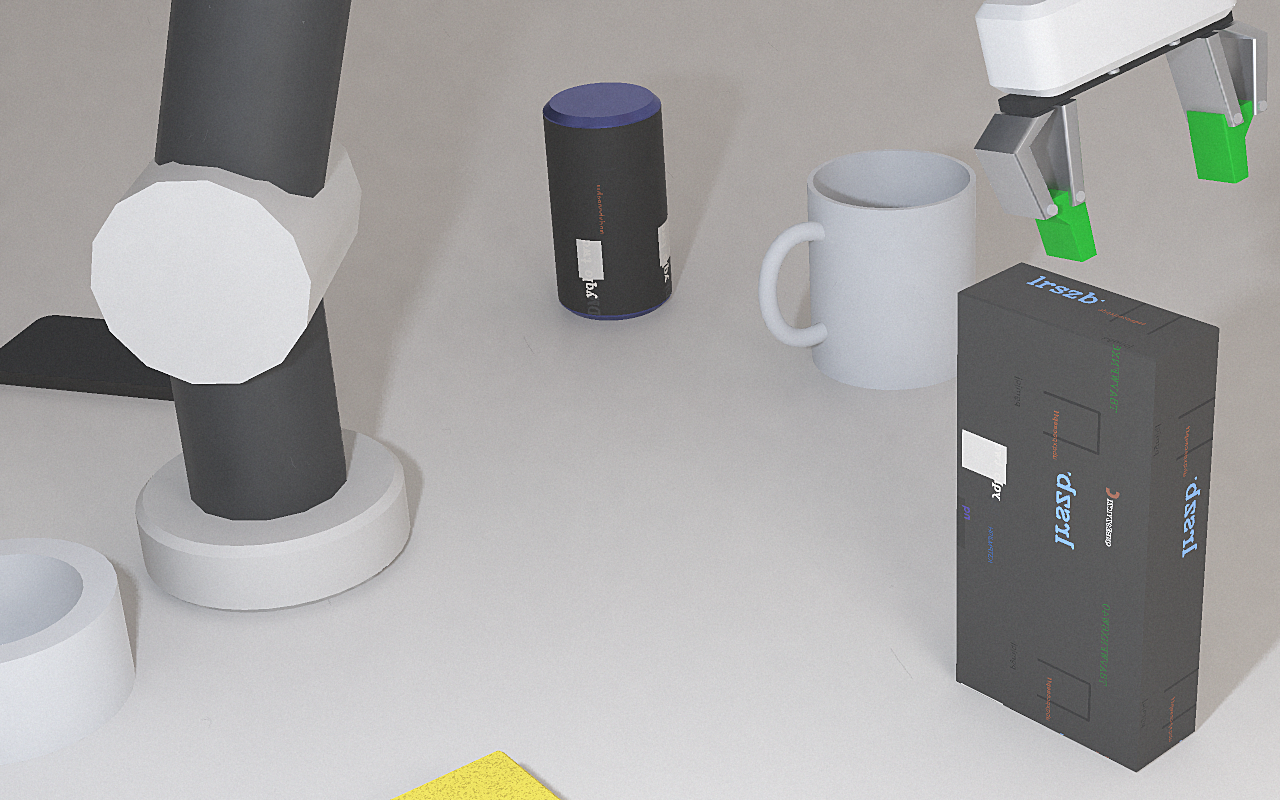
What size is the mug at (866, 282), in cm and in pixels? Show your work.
True size ≈ 13.2 cm
Endpoints: (863, 387), (870, 150)
Apparent size = √((870 − 863)² + (387 − 150)²) = 237 px
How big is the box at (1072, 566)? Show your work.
True size ≈ 18.3 cm
Endpoints: (1062, 734), (1090, 285)
Apparent size = √((1090 − 1062)² + (734 − 285)²) = 450 px
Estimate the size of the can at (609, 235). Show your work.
True size ≈ 13.2 cm
Endpoints: (600, 83), (614, 319)
Apparent size = √((614 − 600)² + (319 − 83)²) = 236 px
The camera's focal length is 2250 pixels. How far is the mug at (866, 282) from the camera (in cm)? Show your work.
Depth = focal length × true size / apparent size = 2250 × 13.2 / 237 = 125.3 cm
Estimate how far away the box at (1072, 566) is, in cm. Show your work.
Depth = focal length × true size / apparent size = 2250 × 18.3 / 450 = 91.5 cm
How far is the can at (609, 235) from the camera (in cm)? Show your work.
Depth = focal length × true size / apparent size = 2250 × 13.2 / 236 = 125.8 cm
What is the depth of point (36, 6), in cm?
192.4
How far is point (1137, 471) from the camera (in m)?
0.816
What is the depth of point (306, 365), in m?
1.003
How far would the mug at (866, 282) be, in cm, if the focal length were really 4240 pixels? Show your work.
Depth = focal length × true size / apparent size = 4240 × 13.2 / 237 = 236.2 cm
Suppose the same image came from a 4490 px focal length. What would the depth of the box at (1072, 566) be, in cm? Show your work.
Depth = focal length × true size / apparent size = 4490 × 18.3 / 450 = 182.6 cm
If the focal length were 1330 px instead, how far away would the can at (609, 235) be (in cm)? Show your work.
Depth = focal length × true size / apparent size = 1330 × 13.2 / 236 = 74.4 cm
